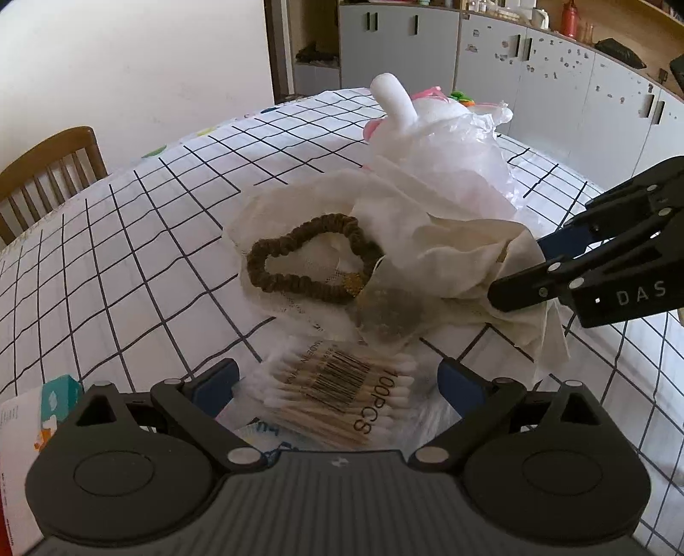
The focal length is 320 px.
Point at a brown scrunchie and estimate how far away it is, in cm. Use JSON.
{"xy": [369, 252], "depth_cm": 19.0}
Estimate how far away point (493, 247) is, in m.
0.162
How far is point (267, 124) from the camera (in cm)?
39.8
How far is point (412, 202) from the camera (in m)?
0.191
